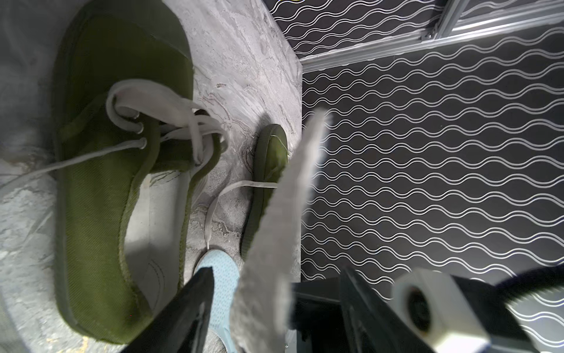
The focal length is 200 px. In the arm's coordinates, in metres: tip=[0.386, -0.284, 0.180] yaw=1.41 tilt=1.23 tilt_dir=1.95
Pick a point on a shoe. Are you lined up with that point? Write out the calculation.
Shoe: pixel (100, 199)
Spot straight below the gripper: (118, 244)
Offset right in the image ≈ -0.010 m
Offset up in the image ≈ 0.032 m
Image right, in the arm's axes = (cos(yaw), sin(yaw)) = (cos(1.41), sin(1.41)) = (0.160, 0.987)
Image up, in the arm's axes = (-sin(yaw), cos(yaw)) = (-0.987, 0.160)
Move = offset right × image right + offset up × image up = -0.010 × (0.160, 0.987) + 0.032 × (-0.987, 0.160) = (-0.033, -0.005) m
Target = tip + move = (0.386, -0.284) + (-0.033, -0.005) = (0.353, -0.289) m
Length of the move = √((-0.033)² + (-0.005)²) = 0.033 m
Lined up (within 0.02 m)? 0.033 ≥ 0.02, so no
